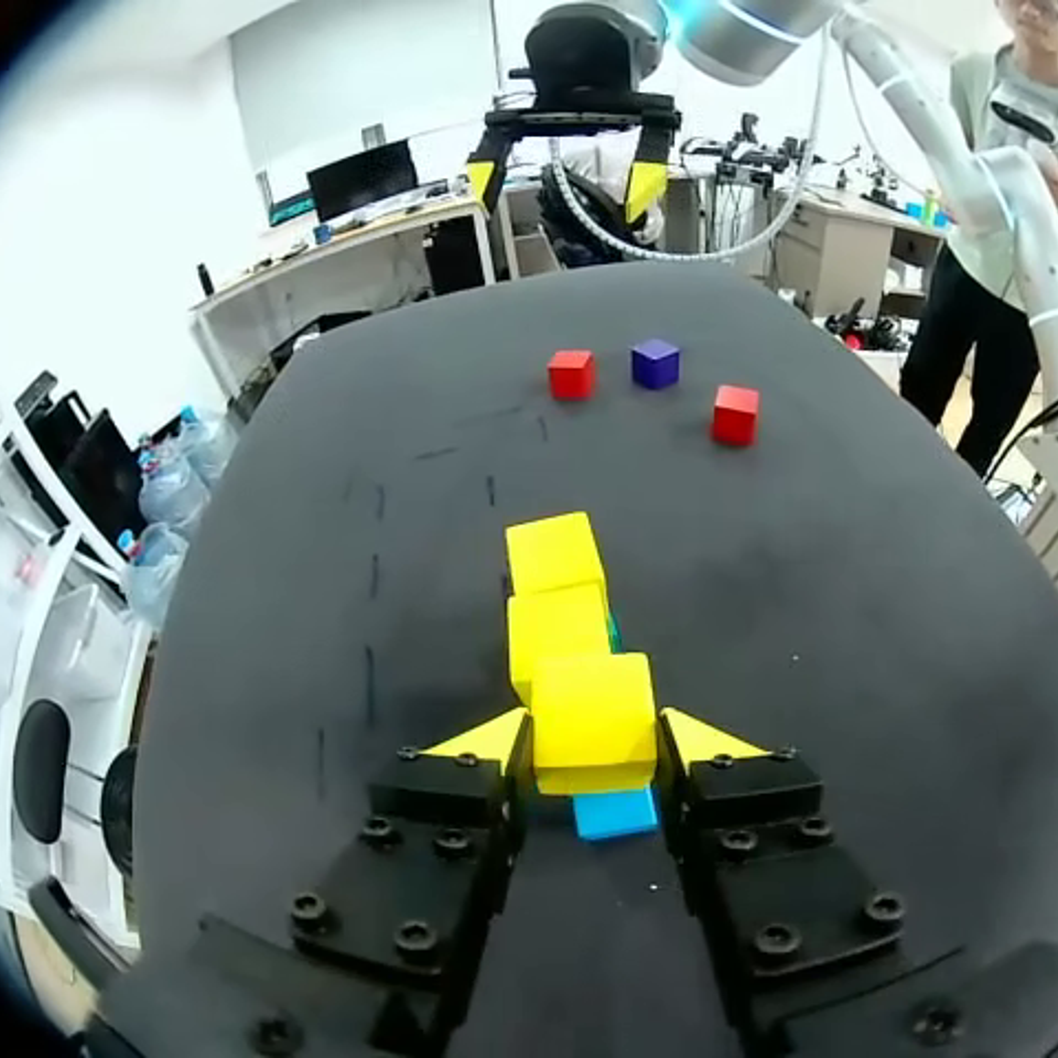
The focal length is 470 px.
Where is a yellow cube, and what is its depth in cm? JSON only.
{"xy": [552, 622], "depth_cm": 14.2}
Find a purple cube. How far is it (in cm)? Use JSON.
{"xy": [653, 358], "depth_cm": 35.8}
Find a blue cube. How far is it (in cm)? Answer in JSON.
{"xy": [605, 816], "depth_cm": 15.1}
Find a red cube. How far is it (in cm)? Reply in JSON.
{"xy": [737, 406], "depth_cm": 30.7}
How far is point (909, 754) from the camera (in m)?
0.172
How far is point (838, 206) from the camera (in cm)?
133.2
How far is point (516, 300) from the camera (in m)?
0.548
